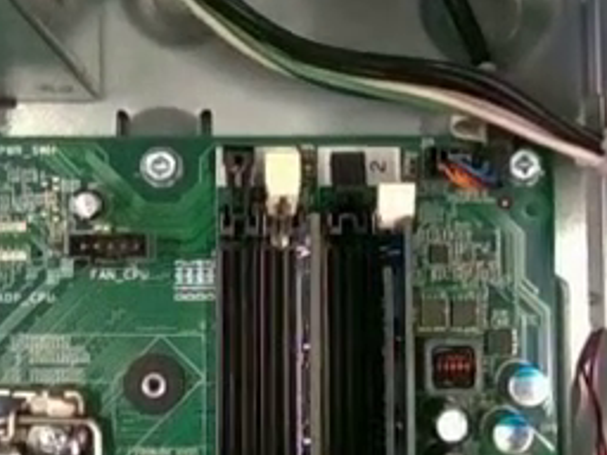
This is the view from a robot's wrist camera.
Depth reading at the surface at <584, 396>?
About 20.1 centimeters
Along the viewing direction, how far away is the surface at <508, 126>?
About 18.4 centimeters
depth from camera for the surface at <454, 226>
About 19.1 centimeters
